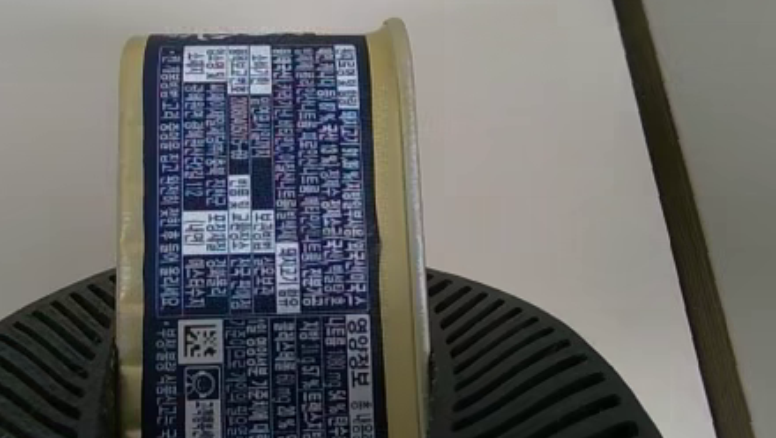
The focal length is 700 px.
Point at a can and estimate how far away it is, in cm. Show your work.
Position in the image: (274, 329)
Opposite edges: (118, 290), (424, 285)
Span in the image = sqrt((424 - 118)^2 + (290 - 285)^2) = 306 px
Actual span ≈ 4.5 cm
Distance = focal length * actual span / span in the image = 700 * 4.5 / 306 = 10.3 cm
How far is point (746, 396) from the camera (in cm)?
27.7
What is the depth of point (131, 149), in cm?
10.4
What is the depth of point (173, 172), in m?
0.104
